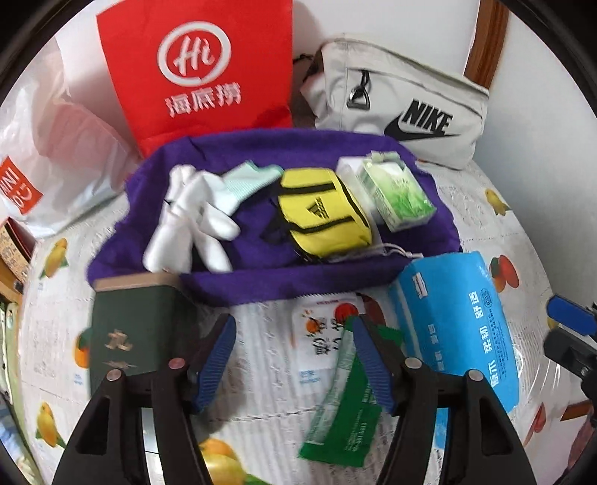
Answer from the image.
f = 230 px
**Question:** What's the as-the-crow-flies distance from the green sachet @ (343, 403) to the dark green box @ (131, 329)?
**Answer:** Somewhere around 6.3in.

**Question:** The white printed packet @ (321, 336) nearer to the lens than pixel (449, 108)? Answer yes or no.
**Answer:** Yes.

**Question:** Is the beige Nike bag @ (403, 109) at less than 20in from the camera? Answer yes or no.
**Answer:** Yes.

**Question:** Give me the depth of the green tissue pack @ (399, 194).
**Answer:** Roughly 7.5in.

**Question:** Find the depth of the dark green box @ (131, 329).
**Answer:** Close to 4.5in.

